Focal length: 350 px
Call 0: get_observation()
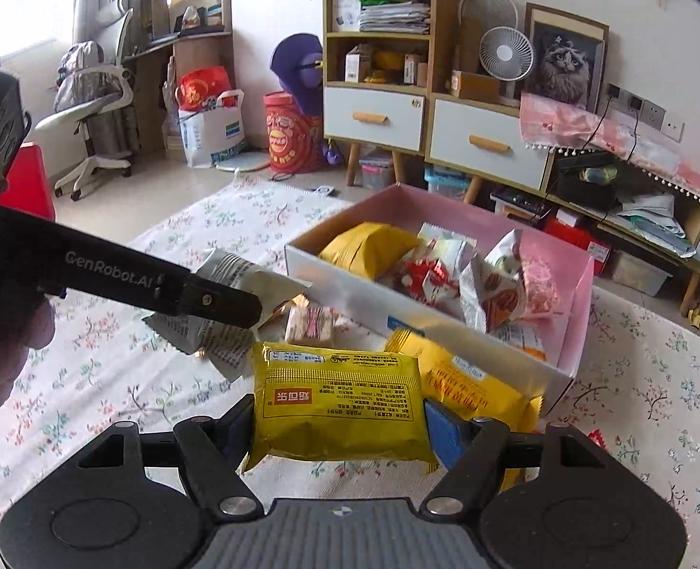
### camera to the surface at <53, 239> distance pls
7.7 centimetres.

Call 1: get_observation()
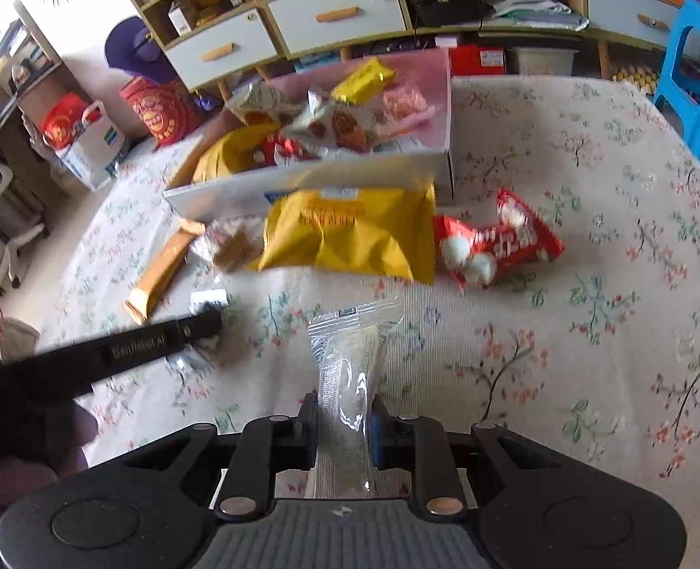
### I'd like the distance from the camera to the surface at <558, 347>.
15.6 centimetres.

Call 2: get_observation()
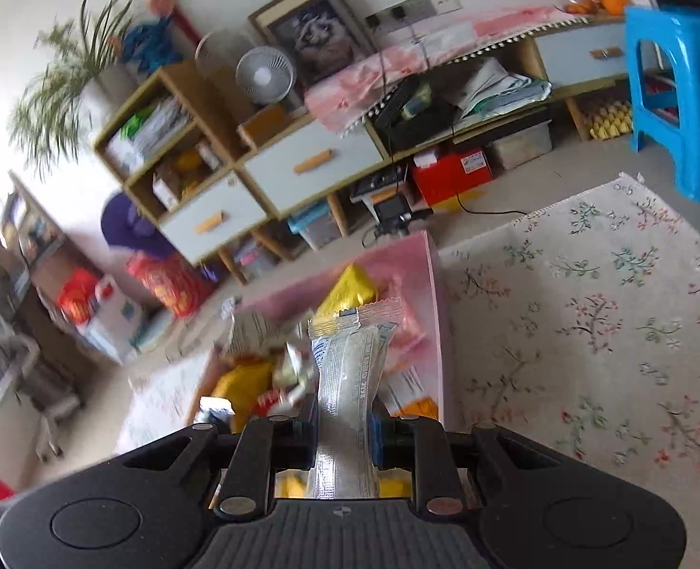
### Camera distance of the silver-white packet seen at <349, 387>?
12.3 centimetres.

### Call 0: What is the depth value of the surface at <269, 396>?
11.5 centimetres.

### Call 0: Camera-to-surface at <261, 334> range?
27.6 centimetres.

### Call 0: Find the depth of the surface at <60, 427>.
18.6 centimetres.

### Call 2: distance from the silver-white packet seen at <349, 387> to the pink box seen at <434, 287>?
13.8 centimetres.

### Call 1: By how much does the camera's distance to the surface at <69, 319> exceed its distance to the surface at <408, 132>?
4.1 centimetres.

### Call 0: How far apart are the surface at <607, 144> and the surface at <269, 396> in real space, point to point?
102.7 centimetres.

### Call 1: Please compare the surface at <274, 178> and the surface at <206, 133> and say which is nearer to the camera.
The surface at <274, 178>.

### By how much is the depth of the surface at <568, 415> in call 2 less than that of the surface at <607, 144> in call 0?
53.3 centimetres.

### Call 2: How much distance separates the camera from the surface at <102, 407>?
132.5 centimetres.

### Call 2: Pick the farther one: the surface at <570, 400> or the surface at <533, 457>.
The surface at <570, 400>.

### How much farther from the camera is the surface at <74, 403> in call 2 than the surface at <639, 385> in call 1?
130.2 centimetres.

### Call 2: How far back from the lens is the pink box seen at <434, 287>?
24.2 centimetres.

